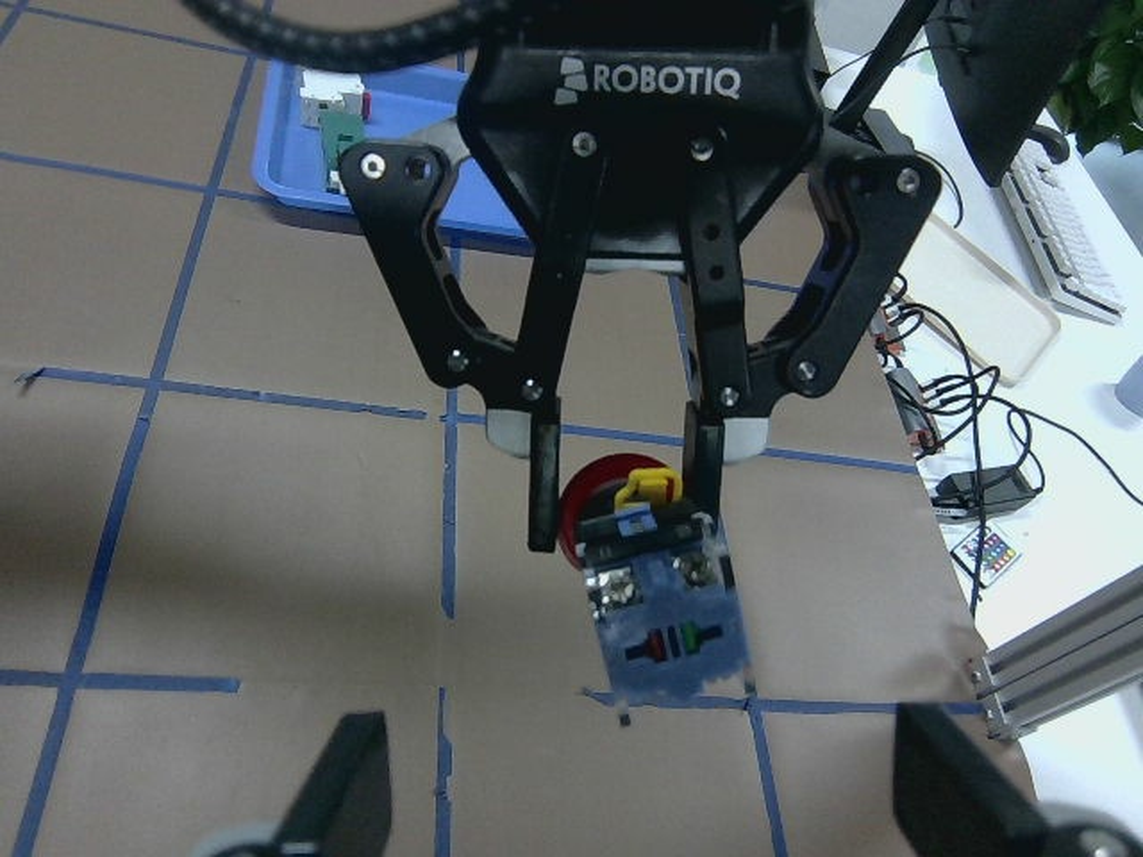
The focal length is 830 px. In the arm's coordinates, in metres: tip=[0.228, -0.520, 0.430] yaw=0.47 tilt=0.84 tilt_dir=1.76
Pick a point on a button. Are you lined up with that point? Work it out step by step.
Button: at (661, 599)
Spot straight below the gripper: below the picture
Gap right in the picture: about 0.007 m
Gap up in the picture: about 0.027 m
Picture right, in the arm's axes = (cos(yaw), sin(yaw)) = (cos(0.47), sin(0.47)) = (0.892, 0.453)
Picture up, in the arm's axes = (-sin(yaw), cos(yaw)) = (-0.453, 0.892)
Move = gap right * picture right + gap up * picture up = 0.007 * (0.892, 0.453) + 0.027 * (-0.453, 0.892) = (-0.006, 0.027) m
Target = tip + move = (0.228, -0.520) + (-0.006, 0.027) = (0.222, -0.493) m
Length of the move = sqrt((-0.006)^2 + 0.027^2) = 0.028 m
Lined up (within 0.02 m)? 0.028 >= 0.02, so no
